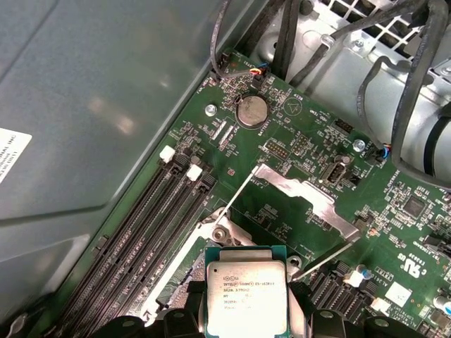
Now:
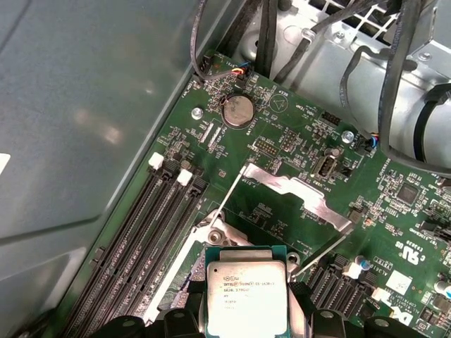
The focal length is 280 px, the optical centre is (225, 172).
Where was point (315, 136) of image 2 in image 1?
[326, 142]
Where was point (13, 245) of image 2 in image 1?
[24, 226]
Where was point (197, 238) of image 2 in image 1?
[201, 234]
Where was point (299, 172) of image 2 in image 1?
[308, 176]
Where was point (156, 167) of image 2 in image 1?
[166, 161]
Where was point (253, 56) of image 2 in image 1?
[270, 58]
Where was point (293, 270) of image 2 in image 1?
[294, 273]
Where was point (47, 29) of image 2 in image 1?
[81, 14]
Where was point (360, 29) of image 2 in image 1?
[379, 40]
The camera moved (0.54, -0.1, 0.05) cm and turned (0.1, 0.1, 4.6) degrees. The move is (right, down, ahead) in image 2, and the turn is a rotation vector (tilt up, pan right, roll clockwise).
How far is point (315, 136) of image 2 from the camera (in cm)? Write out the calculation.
In image 1: (326, 142)
Lens distortion: small
With the camera's turn undone = (326, 142) rotated by (-0.1, -0.1, -4.6) degrees = (323, 135)
Parallax in x = 323 - 315 = 8 px, too small to triangulate
Estimated depth: about 18.3 cm
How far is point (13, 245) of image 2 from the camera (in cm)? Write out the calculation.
In image 1: (24, 226)
Lens distortion: small
With the camera's turn undone = (24, 226) rotated by (-0.1, -0.1, -4.6) degrees = (28, 243)
Parallax in x = 28 - 13 = 15 px
Pixels from centre = 28 - 225 = -197 px
Depth = (focal length * move right - pixels from centre * move ahead) / parallax = (280 * 0.54 - (-197) * 0.05) / 15 = (151.2 - (-9.85)) / 15 = 161.05 / 15 = 10.7 cm
